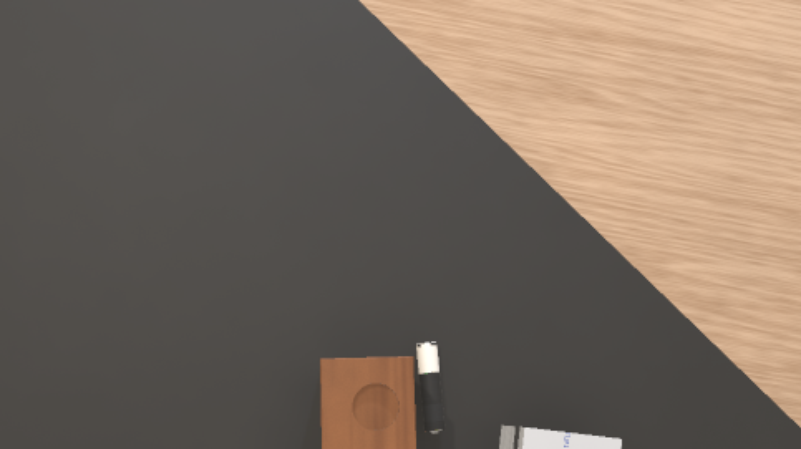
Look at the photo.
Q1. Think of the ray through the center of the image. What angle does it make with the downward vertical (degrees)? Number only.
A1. 12

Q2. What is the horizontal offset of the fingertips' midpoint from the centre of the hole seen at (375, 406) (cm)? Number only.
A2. 2.4

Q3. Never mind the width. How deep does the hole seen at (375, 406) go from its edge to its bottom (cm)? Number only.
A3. 0.4

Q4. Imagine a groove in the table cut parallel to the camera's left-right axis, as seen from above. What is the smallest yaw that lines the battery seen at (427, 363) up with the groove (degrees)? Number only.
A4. 85

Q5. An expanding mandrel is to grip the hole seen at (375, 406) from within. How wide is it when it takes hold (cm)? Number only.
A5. 2.0

